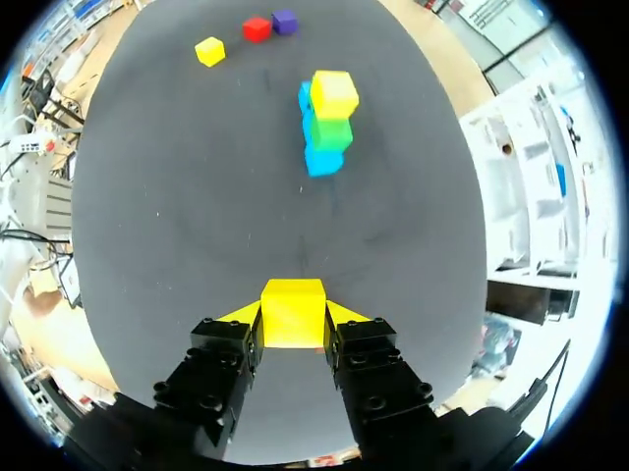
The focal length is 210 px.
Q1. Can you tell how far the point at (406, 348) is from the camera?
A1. The depth is 23.2 centimeters.

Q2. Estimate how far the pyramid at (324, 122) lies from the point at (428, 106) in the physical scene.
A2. They're about 24.3 centimeters apart.

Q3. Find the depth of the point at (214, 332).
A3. 6.9 centimeters or so.

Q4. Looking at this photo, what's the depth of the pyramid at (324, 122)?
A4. Approximately 16.1 centimeters.

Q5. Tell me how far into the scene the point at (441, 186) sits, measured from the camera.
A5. It's 24.8 centimeters away.

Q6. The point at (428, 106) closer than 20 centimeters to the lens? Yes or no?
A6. no

